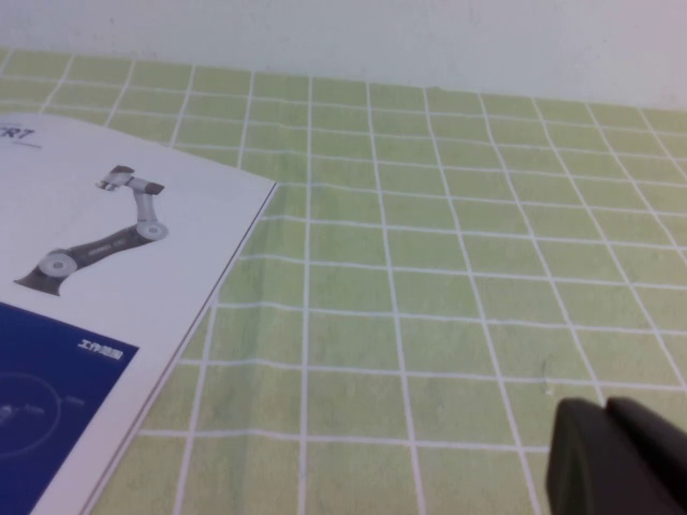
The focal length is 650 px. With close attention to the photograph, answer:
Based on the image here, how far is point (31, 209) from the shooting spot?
1.205ft

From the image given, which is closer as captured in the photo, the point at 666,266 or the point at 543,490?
the point at 543,490

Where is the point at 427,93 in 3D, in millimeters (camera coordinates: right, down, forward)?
(73, -152, 558)

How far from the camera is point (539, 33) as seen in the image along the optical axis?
0.539 meters

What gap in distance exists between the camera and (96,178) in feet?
1.311

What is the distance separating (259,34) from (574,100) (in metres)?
0.282

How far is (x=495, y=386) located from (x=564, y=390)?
3.5 centimetres

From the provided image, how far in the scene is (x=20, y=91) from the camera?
471 millimetres

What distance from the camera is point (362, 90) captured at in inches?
21.46

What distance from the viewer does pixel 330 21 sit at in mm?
525

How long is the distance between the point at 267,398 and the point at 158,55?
1.175ft

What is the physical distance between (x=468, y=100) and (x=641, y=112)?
161 millimetres

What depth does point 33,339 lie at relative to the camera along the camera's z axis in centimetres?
29.8

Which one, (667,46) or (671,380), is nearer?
(671,380)

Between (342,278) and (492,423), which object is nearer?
(492,423)

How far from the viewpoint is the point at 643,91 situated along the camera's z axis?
0.579 metres

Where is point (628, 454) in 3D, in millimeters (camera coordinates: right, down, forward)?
(41, 26, 94)

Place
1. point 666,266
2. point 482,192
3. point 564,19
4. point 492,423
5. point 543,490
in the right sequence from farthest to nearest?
point 564,19 → point 482,192 → point 666,266 → point 492,423 → point 543,490

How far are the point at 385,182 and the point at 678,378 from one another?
0.696 ft

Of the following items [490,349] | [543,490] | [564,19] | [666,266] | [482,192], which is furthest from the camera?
[564,19]

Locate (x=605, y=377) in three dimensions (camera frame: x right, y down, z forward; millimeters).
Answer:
(134, 54, 334)

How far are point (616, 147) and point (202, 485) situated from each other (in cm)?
42.8

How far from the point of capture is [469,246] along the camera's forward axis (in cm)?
40.2
